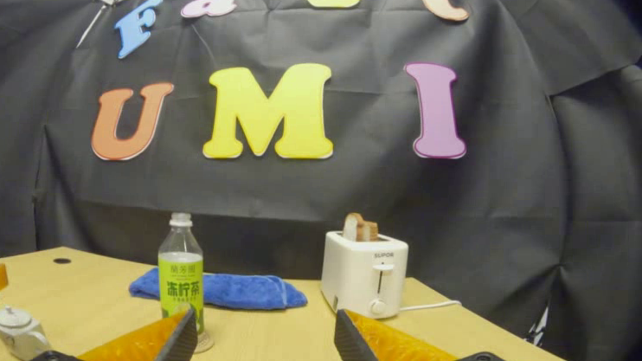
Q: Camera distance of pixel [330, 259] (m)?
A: 0.559 m
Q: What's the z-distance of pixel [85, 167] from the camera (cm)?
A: 69.1 cm
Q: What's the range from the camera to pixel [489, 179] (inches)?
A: 25.1 in
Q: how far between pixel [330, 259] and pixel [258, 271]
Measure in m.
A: 0.231 m
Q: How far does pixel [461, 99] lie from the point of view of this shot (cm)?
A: 66.6 cm
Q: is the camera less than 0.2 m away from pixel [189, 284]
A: no
